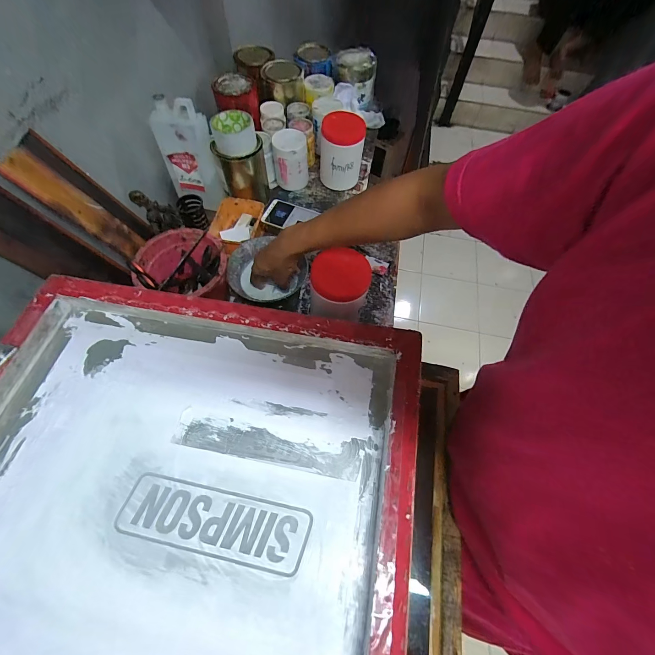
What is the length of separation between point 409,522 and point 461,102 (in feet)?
8.942

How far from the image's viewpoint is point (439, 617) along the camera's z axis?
31.2 cm

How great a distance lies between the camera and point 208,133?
24.46 inches

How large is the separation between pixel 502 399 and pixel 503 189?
0.181 m

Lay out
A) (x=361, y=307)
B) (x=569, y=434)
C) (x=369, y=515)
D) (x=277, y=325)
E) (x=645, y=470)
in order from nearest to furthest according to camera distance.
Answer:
(x=645, y=470) → (x=569, y=434) → (x=369, y=515) → (x=277, y=325) → (x=361, y=307)

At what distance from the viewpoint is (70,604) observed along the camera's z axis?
0.913ft

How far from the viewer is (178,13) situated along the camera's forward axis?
0.680 m

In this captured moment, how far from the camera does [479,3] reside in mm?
1741

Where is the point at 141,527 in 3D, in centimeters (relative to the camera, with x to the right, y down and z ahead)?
(-18.7, 20.1, 30.5)

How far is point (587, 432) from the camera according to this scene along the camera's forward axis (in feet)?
0.571

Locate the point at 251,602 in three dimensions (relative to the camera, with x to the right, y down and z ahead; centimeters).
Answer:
(-7.0, 25.2, 27.8)

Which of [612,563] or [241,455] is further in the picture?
[241,455]

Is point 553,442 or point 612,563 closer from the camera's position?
point 612,563

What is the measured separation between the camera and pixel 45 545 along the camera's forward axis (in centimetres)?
29.9

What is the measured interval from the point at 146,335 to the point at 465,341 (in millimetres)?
1423

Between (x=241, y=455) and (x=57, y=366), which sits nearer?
(x=241, y=455)

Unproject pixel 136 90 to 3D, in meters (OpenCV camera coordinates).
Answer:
(-0.448, -0.557, 0.712)

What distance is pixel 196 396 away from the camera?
1.202 feet

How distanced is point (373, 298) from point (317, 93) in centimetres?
59.7

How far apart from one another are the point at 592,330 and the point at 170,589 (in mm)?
401

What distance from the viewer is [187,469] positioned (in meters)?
0.329

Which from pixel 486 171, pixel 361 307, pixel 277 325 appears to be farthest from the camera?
pixel 361 307

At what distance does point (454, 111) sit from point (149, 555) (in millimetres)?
2822
